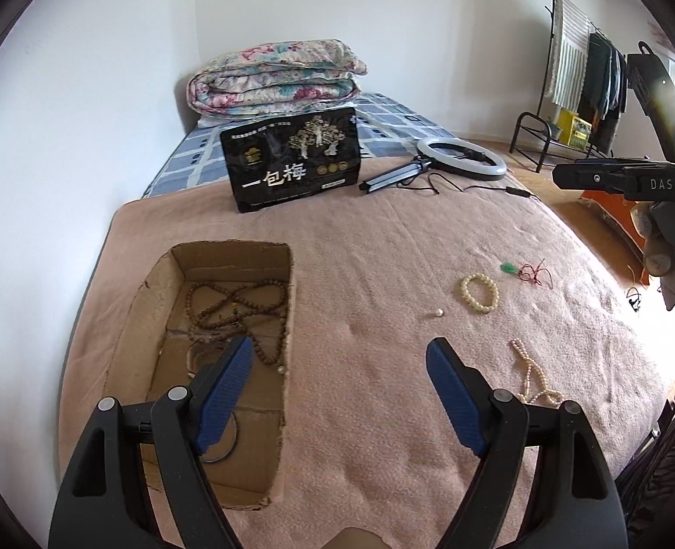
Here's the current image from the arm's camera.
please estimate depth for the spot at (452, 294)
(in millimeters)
325 millimeters
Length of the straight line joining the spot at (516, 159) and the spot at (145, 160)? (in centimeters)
215.1 centimeters
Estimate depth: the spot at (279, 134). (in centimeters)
39.0 centimeters
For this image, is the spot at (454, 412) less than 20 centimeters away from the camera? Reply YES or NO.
YES
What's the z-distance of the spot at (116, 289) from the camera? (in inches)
12.5 inches
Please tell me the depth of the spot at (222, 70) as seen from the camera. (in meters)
0.733 meters
